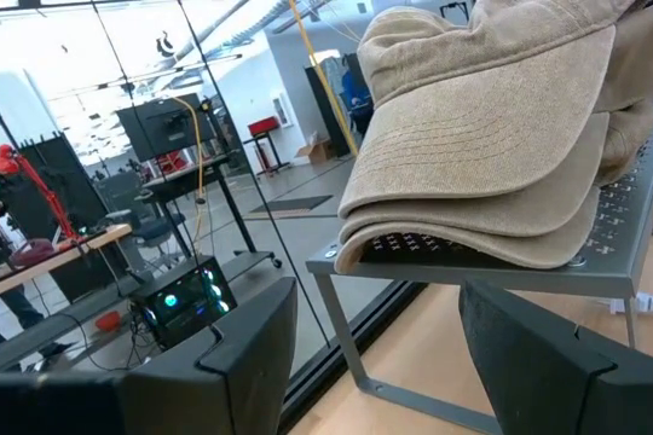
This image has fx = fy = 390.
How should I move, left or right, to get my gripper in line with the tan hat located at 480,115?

right

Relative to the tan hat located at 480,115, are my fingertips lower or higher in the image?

lower

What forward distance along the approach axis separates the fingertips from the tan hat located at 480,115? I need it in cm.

9.2

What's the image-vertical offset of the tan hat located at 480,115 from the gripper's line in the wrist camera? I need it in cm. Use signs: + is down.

-4.0

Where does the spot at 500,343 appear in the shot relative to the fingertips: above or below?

below

